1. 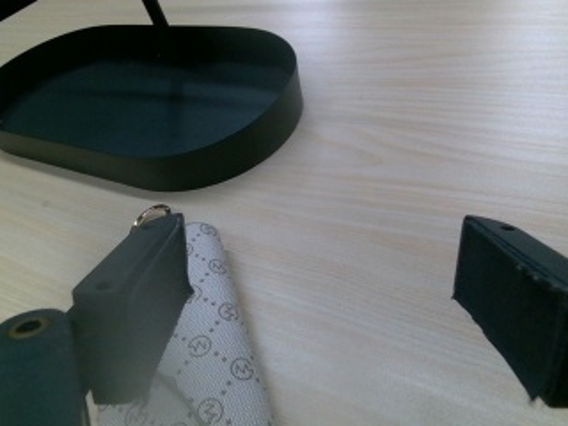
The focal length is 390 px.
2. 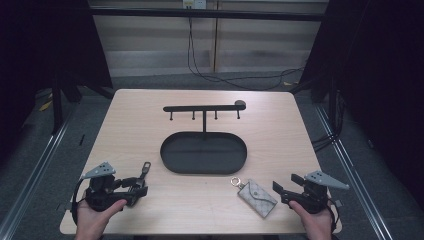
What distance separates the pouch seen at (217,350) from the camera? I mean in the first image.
14.3 centimeters
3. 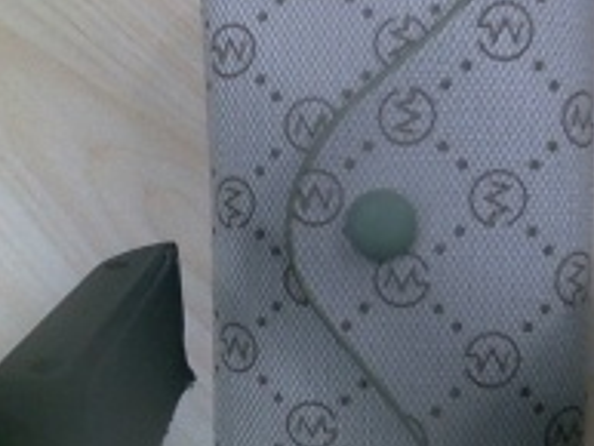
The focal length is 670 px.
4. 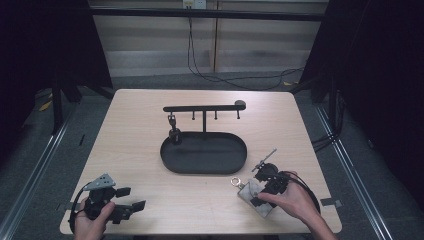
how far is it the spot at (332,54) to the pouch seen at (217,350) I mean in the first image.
25.9 centimeters
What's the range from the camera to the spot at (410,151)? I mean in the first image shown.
22.8 centimeters
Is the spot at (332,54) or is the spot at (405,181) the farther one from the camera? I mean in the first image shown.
the spot at (332,54)
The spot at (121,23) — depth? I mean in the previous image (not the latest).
13.3 centimeters
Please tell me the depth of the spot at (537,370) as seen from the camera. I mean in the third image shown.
9.9 centimeters
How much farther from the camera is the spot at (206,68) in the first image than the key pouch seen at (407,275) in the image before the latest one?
23.2 centimeters
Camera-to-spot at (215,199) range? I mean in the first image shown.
23.1 centimeters
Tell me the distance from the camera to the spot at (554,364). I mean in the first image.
6.4 centimeters
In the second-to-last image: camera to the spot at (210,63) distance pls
11.2 centimeters
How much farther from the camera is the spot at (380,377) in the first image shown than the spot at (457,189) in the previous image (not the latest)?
5.2 centimeters
